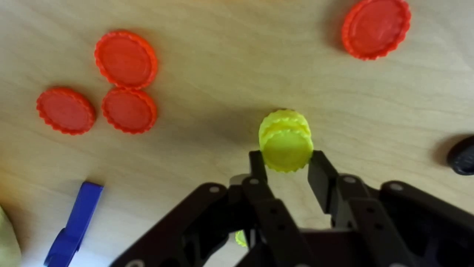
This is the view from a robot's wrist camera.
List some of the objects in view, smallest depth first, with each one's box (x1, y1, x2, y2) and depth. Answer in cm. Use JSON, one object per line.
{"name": "red bottle cap", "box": [342, 0, 411, 60], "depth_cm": 13.5}
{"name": "red bottle cap", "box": [94, 31, 158, 90], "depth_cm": 14.7}
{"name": "red bottle cap", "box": [101, 88, 157, 134], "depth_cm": 16.5}
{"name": "red bottle cap", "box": [36, 87, 96, 135], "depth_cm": 16.5}
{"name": "blue plastic clip", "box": [44, 182, 103, 267], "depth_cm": 20.7}
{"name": "pale green object", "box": [0, 207, 21, 267], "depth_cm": 24.6}

